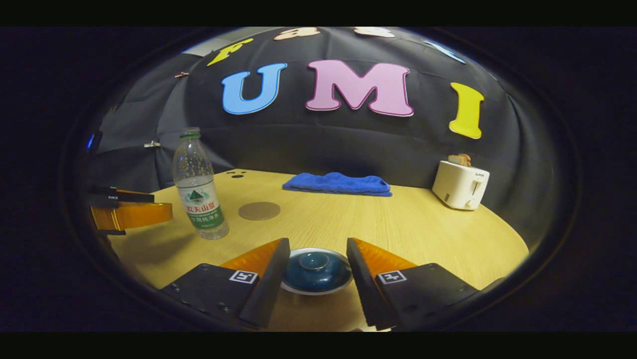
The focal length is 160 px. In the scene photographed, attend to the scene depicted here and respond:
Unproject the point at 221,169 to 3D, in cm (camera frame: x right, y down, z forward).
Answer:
(-51.0, -8.3, 71.7)

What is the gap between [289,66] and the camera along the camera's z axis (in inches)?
18.03

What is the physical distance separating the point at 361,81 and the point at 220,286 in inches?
25.58

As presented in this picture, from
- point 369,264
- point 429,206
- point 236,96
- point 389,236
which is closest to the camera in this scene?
point 369,264

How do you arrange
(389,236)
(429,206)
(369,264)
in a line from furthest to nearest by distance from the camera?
(429,206) > (389,236) > (369,264)

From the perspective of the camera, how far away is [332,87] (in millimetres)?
473

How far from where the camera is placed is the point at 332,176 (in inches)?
23.38

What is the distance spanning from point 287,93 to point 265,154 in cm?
30.4

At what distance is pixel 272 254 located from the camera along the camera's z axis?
107 millimetres

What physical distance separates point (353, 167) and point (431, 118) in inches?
15.41

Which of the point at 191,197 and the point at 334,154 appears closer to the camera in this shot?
the point at 191,197

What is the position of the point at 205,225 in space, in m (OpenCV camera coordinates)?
(-0.190, 0.079, 0.206)

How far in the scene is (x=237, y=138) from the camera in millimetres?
626

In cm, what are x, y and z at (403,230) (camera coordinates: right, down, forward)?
(17.4, 10.8, 28.2)

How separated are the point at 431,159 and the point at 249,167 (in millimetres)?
797

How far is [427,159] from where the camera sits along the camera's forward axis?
513mm

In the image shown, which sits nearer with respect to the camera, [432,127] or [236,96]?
[432,127]

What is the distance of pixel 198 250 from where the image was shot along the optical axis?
18.6 centimetres

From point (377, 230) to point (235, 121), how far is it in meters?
0.705

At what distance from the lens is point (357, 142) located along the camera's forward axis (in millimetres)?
550

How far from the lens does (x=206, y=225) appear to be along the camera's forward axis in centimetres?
20.7

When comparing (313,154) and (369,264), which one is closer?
(369,264)

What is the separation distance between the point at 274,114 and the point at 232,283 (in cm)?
63.0
